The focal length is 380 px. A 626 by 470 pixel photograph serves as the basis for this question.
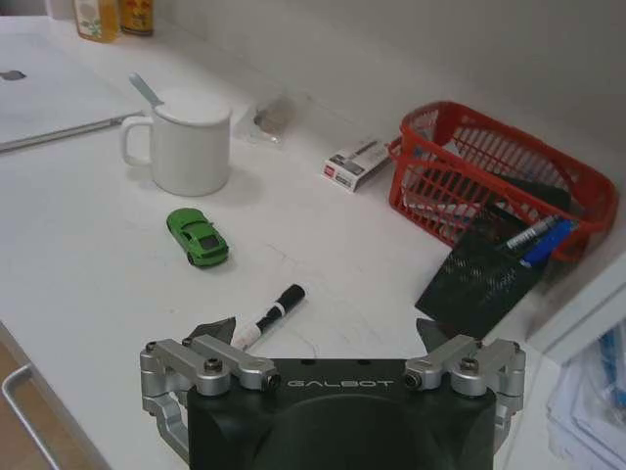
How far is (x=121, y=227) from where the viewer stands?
0.392 m

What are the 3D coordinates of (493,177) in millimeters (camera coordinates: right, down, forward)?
(197, -64, 406)

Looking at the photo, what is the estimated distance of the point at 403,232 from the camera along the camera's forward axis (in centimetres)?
49.5

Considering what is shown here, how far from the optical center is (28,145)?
17.66 inches

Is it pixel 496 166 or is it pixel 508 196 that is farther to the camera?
pixel 496 166

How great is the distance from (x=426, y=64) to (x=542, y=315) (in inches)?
15.40

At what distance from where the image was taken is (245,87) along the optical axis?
2.335ft

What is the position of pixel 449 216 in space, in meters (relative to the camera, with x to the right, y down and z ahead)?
(0.174, -0.026, 0.473)

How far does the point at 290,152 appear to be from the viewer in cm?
57.7

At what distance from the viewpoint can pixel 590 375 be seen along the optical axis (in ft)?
1.210

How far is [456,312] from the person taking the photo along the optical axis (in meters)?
0.376

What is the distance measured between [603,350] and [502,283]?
0.162 metres

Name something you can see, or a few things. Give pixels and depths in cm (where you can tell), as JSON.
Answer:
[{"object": "black mesh pen holder", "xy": [479, 279]}, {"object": "mug", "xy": [188, 140], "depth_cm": 40.3}, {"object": "red mesh basket", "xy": [489, 180]}, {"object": "glossy car", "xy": [198, 236], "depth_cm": 37.4}]

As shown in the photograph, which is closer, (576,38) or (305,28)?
(576,38)

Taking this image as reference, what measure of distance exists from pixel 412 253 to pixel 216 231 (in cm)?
23.6

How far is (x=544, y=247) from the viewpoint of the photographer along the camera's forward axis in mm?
343

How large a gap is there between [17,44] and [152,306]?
55.0cm
